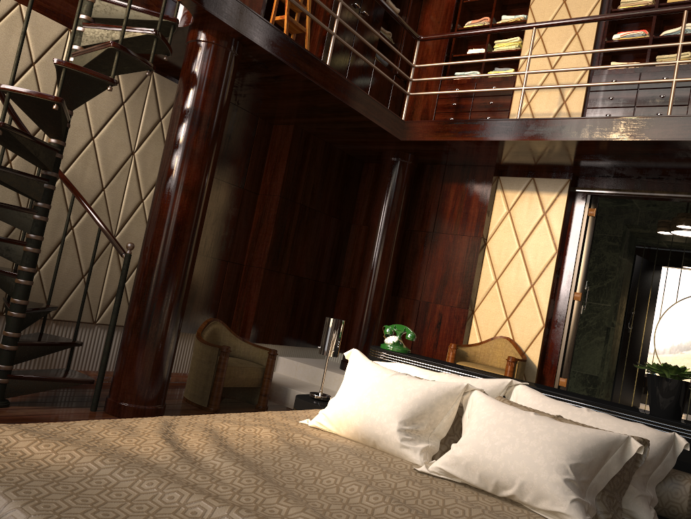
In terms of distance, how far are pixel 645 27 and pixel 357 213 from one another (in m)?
2.90

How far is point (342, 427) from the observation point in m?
2.06

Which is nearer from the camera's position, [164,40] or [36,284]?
[164,40]

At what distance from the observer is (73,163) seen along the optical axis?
3752mm

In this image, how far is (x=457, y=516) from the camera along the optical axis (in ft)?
4.83

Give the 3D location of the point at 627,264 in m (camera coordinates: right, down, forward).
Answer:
(2.86, 0.05, 6.08)

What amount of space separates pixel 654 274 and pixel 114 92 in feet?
17.1

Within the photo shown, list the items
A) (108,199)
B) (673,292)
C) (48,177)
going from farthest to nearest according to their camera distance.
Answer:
(673,292), (108,199), (48,177)

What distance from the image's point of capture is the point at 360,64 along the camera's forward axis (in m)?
5.27

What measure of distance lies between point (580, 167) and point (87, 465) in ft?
13.7

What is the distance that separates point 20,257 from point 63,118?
0.74 meters

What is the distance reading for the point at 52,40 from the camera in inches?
140

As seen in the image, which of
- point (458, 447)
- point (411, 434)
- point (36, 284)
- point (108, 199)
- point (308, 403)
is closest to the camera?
point (458, 447)

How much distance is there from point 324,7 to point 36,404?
9.72 ft

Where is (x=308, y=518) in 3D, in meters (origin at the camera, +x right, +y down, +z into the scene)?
(-0.08, 0.53, 1.23)

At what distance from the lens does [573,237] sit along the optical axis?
15.6 feet

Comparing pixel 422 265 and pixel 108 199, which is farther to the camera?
pixel 422 265

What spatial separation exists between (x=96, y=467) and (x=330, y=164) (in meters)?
4.31

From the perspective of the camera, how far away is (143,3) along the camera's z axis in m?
3.31

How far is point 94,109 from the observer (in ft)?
12.5

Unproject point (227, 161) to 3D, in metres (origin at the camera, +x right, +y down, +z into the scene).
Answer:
(-0.94, -0.77, 4.74)

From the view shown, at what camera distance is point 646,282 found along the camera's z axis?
604cm

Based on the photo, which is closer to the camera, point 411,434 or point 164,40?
point 411,434
